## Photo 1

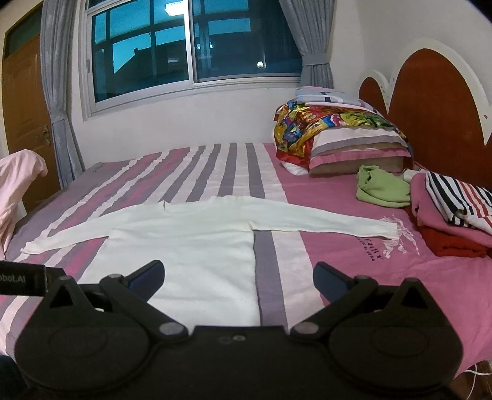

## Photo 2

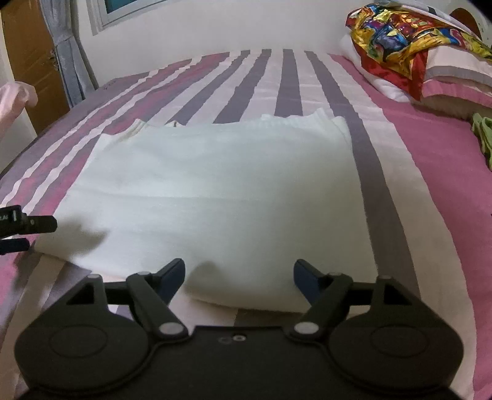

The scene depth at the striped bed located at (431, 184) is 0.22 m.
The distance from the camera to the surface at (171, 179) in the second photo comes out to 0.27 m.
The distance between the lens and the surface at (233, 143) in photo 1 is 1.48 m.
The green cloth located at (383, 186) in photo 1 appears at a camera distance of 0.60 m.
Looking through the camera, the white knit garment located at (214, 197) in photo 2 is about 0.24 m away.
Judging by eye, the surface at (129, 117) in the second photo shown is 0.48 m from the camera.
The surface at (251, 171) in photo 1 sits 0.95 m from the camera.
